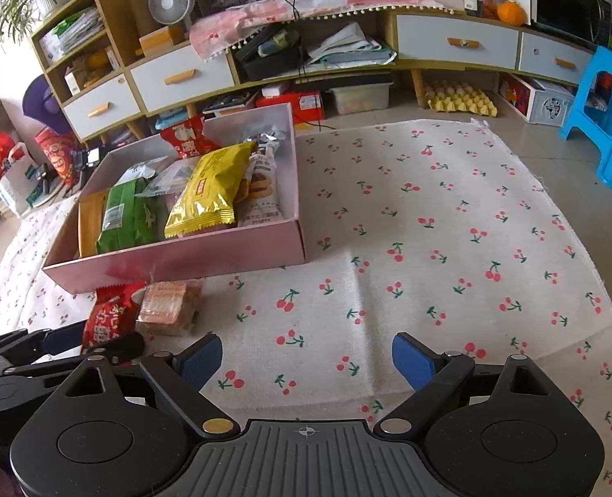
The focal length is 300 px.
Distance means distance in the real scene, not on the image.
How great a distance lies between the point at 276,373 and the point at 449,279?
0.435 feet

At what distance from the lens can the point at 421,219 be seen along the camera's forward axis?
234 millimetres

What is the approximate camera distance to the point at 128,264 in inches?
8.27

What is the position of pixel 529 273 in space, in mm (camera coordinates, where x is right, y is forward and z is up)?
(165, 179, -16)

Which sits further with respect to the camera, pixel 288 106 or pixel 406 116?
pixel 406 116

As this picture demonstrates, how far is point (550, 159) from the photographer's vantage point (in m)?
0.752

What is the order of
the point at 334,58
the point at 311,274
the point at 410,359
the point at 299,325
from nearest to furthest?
the point at 410,359 < the point at 299,325 < the point at 311,274 < the point at 334,58

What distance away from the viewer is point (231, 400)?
6.51 inches

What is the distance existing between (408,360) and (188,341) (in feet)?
0.504

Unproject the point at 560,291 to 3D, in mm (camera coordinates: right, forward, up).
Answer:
(185, 161, -28)

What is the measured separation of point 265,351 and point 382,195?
0.166 meters

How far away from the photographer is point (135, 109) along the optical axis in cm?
94.5

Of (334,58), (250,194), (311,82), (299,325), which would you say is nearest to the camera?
(299,325)

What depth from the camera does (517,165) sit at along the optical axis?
0.822 feet

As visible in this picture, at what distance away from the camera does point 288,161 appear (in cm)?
29.6

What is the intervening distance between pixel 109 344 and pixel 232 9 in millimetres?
1096

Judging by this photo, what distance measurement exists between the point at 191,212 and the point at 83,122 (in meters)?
1.238

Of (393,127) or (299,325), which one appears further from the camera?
(393,127)

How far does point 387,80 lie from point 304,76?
0.287 metres

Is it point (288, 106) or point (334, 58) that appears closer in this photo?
point (288, 106)

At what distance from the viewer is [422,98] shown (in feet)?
3.173

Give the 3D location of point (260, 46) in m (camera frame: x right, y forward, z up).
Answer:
(-0.142, 0.789, 0.633)

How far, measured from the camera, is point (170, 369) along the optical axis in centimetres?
7.8
